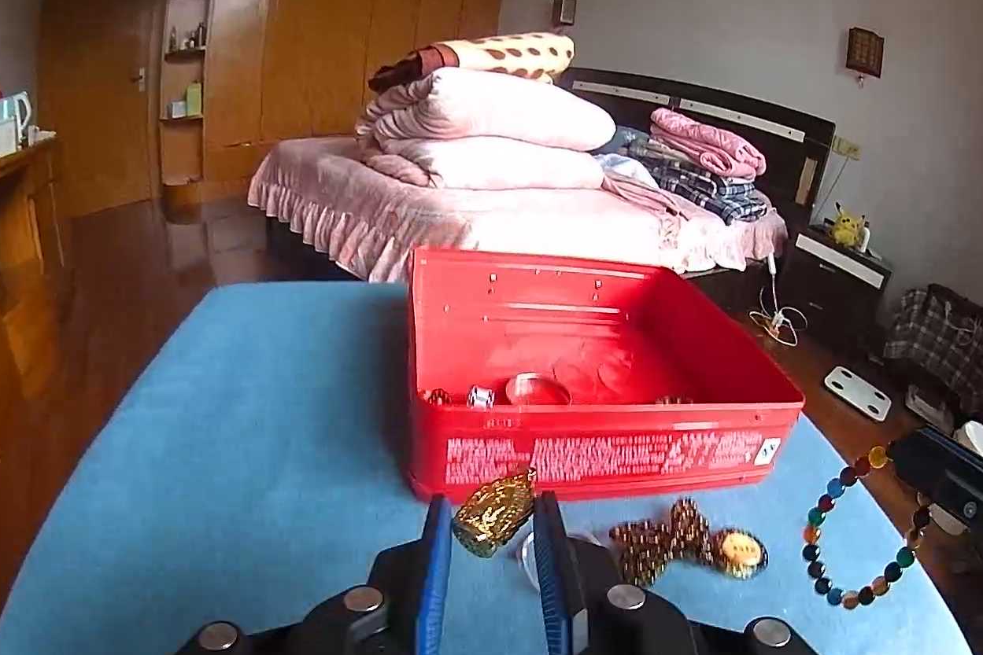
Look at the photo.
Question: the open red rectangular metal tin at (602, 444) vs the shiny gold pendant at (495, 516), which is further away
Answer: the open red rectangular metal tin

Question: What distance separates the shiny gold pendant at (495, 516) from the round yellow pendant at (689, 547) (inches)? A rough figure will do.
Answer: 7 in

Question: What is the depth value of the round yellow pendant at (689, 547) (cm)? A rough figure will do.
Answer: 24 cm

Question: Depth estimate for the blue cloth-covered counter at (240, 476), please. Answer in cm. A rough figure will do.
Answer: 25 cm

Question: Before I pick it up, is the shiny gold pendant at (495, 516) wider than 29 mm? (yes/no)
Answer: no

